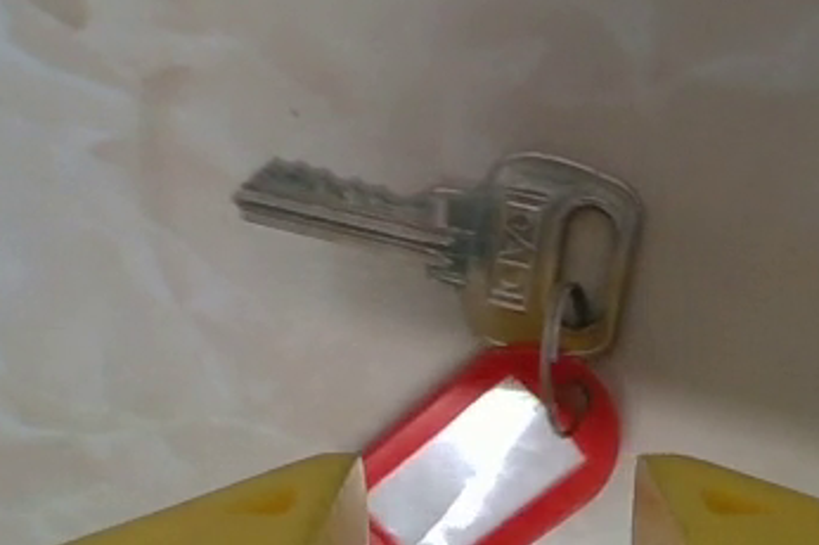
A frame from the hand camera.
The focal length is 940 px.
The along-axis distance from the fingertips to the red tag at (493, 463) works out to 0.8 inches.
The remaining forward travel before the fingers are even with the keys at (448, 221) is 1.3 inches.
